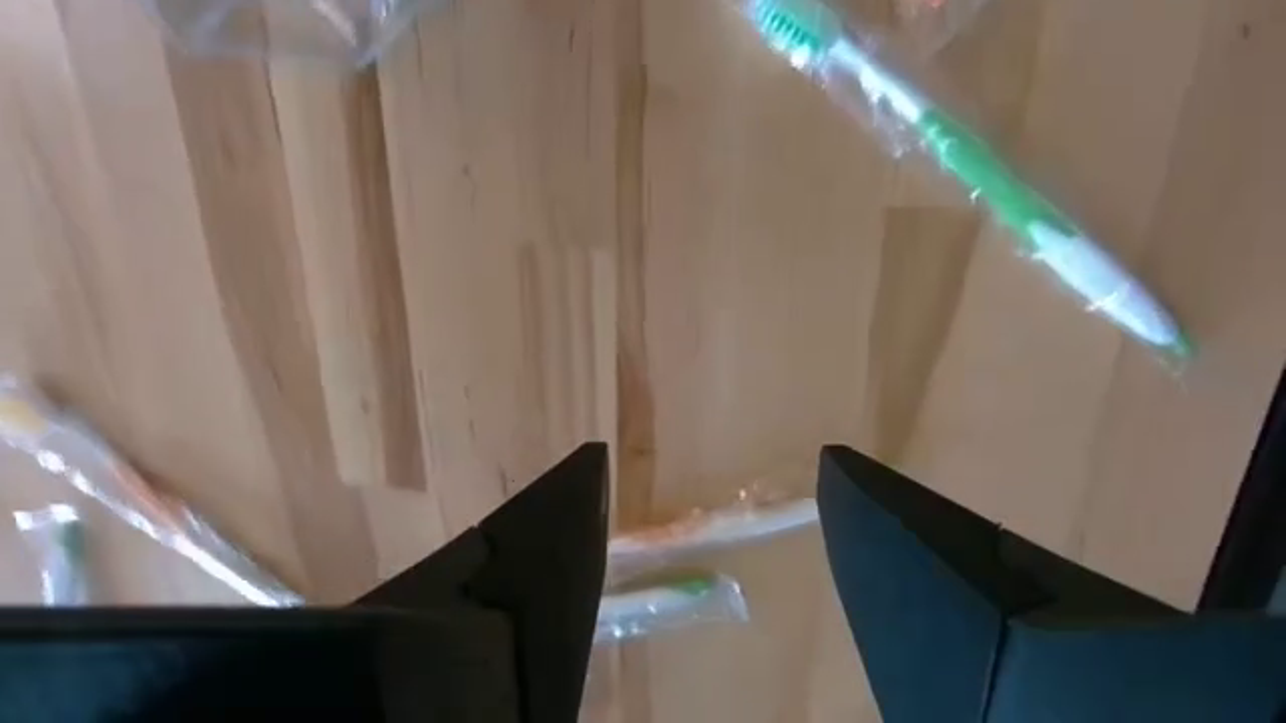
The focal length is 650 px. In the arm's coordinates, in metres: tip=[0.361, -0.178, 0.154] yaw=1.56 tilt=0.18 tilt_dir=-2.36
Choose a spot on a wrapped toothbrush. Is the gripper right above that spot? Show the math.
Wrapped toothbrush: at (694, 531)
Going straight down, the gripper lands at: (722, 338)
Offset right in the image ~ -0.010 m
Offset up in the image ~ -0.081 m
Image right, in the arm's axes = (cos(yaw), sin(yaw)) = (cos(1.56), sin(1.56)) = (0.011, 1.000)
Image up, in the arm's axes = (-sin(yaw), cos(yaw)) = (-1.000, 0.011)
Move = offset right * image right + offset up * image up = -0.010 * (0.011, 1.000) + (-0.081) * (-1.000, 0.011) = (0.081, -0.011) m
Target = tip + move = (0.361, -0.178) + (0.081, -0.011) = (0.442, -0.189) m
Length of the move = sqrt(0.081**2 + (-0.011)**2) = 0.082 m
Lined up (within 0.02 m)? 0.082 >= 0.02, so no
